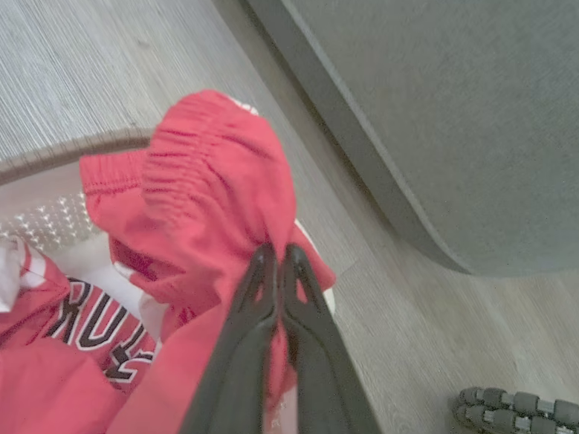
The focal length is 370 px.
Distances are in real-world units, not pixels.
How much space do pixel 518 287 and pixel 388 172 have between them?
390 mm

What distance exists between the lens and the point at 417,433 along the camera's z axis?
437 mm

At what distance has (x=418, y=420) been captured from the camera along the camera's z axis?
443 millimetres

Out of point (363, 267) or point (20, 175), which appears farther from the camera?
point (363, 267)

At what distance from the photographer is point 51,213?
0.218 m

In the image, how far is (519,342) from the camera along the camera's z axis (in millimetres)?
556

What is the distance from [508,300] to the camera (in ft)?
1.865

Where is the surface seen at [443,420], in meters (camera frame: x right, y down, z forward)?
(0.195, 0.259, 0.458)

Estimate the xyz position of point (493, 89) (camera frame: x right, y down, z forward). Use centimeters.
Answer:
(14.5, -9.1, 25.5)

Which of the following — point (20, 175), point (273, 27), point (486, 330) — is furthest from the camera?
point (486, 330)

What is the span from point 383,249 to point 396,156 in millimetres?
174

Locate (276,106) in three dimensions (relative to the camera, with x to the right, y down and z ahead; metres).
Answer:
(-0.017, -0.141, 0.462)

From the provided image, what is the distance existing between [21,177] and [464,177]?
1.017 feet

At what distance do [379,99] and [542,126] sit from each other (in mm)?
129

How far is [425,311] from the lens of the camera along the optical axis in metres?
0.488

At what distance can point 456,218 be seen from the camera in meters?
0.333

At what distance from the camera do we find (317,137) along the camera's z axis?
476 millimetres

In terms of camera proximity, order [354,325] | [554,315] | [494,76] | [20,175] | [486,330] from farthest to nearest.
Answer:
[554,315]
[486,330]
[354,325]
[494,76]
[20,175]

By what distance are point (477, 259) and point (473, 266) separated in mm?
12

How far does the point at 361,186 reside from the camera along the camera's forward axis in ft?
1.604

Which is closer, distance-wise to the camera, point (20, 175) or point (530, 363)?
point (20, 175)

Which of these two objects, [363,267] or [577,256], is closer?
[577,256]

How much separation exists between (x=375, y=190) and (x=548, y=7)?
0.226 m
